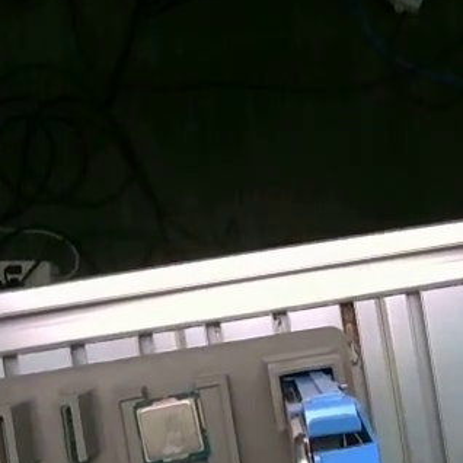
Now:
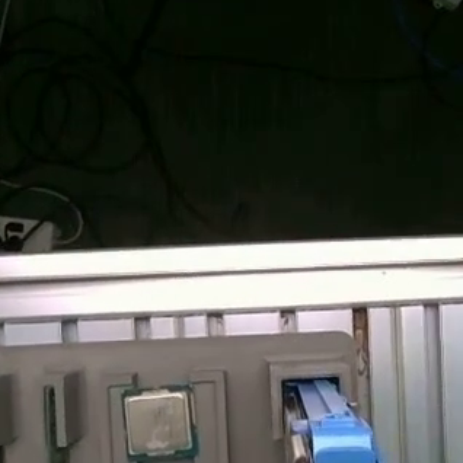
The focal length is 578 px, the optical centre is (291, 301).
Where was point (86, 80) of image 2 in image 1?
[67, 120]
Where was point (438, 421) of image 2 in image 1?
[433, 400]
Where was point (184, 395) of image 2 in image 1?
[191, 401]
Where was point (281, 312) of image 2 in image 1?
[274, 315]
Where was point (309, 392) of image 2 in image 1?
[304, 382]
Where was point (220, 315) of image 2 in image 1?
[217, 324]
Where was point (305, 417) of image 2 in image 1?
[300, 401]
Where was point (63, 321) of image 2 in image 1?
[71, 346]
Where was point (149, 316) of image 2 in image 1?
[151, 332]
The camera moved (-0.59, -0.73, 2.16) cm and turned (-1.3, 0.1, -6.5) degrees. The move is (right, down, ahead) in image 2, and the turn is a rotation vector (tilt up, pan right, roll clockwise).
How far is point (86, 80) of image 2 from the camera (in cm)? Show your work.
Match in image 1: (67, 120)
Lens distortion: small
Corrected for the turn = (67, 120) rotated by (1.3, -0.1, 6.5) degrees = (87, 81)
Shift in x = 87 - 86 = 1 px, too small to triangulate
Depth by eye ≈ 113.8 cm
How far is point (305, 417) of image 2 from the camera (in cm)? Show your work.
Match in image 1: (300, 401)
Lens distortion: small
Corrected for the turn = (300, 401) rotated by (1.3, -0.1, 6.5) degrees = (288, 388)
Shift in y = 388 - 417 = -29 px
Pixels from centre = 388 - 301 = 87 px
Depth = (focal length * move down - pixels from centre * move ahead) / shift = (578 * (-0.73) - 87 * 2.16) / (-29) = (-421.94 - 187.92) / (-29) = -609.86 / (-29) = 21.0 cm
